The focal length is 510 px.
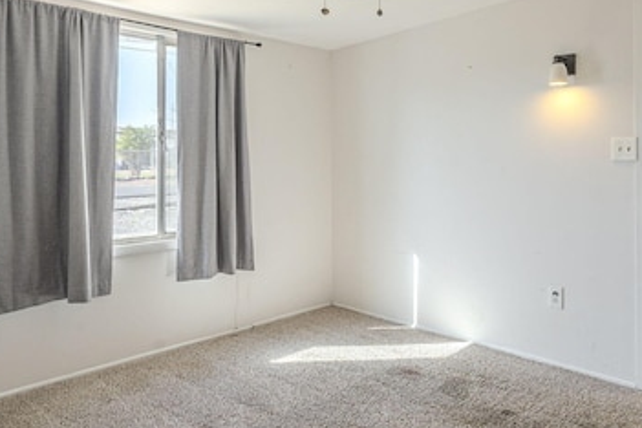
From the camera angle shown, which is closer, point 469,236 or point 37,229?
point 37,229

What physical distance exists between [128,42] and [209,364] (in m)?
2.17

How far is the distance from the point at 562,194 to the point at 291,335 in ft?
7.01

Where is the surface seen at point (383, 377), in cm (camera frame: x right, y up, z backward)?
(38, -94, -313)

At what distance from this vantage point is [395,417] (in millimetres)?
2653

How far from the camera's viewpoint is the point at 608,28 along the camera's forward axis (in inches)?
106

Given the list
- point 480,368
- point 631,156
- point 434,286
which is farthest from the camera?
point 434,286

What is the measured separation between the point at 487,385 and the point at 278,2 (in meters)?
2.60

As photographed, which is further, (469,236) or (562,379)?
(469,236)

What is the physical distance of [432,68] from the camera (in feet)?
12.0

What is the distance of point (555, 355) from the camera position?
3178 mm

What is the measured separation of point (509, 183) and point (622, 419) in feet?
4.68

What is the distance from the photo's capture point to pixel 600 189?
9.32 ft

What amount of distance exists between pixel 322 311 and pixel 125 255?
1731mm

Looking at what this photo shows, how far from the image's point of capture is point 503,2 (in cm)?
313

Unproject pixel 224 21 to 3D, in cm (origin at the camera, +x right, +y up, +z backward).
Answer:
(-69, 140, -358)

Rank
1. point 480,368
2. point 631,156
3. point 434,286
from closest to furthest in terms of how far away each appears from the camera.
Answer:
point 631,156 < point 480,368 < point 434,286

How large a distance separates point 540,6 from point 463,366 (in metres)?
2.28

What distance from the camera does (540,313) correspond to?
322 centimetres

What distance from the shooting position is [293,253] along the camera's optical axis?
4402 millimetres

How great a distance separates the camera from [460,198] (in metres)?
3.61

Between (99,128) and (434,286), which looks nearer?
(99,128)

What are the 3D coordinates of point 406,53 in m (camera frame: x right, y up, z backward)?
(0.67, 1.25, -3.82)
